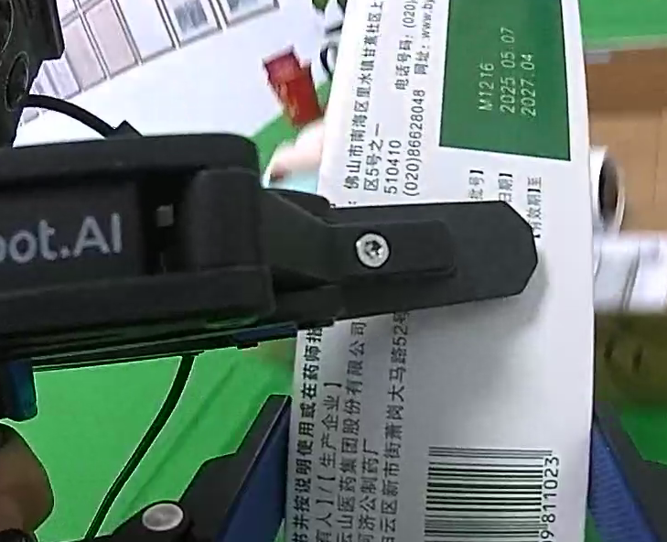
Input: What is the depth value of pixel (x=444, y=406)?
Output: Looks like 4.1 in.
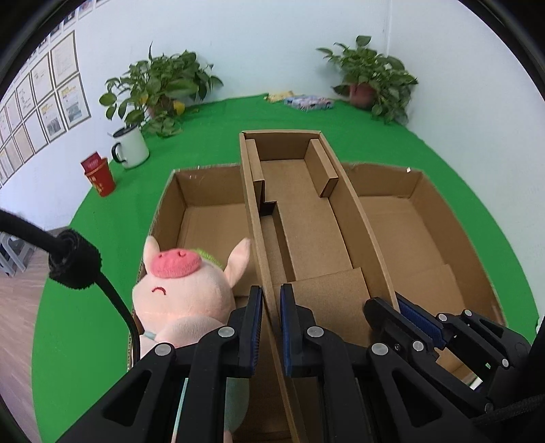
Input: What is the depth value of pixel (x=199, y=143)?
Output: Looks like 20.7 in.
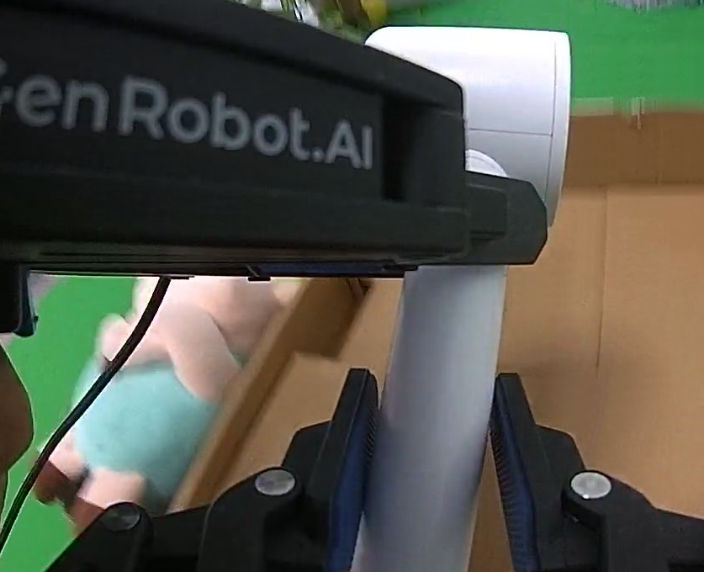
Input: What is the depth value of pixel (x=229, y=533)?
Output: Looks like 2.8 in.
